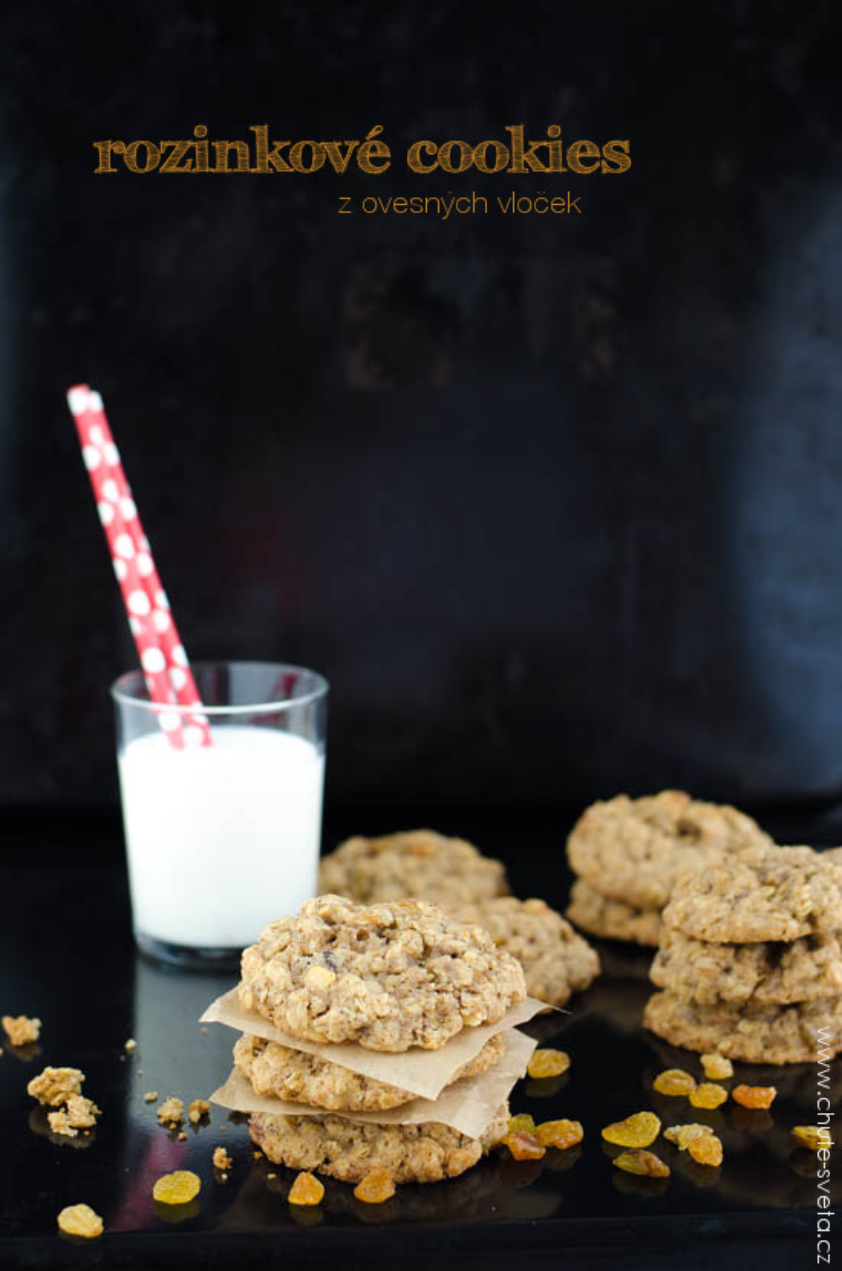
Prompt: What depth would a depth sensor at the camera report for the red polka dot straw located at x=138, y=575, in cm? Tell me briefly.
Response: 87.0 centimetres, roughly.

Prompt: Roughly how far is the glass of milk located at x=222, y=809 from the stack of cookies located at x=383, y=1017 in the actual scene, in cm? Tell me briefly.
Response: Roughly 17.4 centimetres.

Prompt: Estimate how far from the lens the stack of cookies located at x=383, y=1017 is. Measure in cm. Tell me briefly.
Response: I'd estimate 69.9 centimetres.

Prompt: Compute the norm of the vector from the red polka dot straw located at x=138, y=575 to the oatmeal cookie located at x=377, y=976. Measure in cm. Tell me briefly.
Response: Roughly 21.4 centimetres.

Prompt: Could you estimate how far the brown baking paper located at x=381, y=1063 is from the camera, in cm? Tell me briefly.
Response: The depth is 69.6 centimetres.

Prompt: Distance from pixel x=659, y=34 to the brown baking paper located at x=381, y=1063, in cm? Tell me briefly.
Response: The distance is about 46.2 centimetres.

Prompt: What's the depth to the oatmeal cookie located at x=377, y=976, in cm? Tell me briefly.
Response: The oatmeal cookie located at x=377, y=976 sits about 71.7 centimetres away.

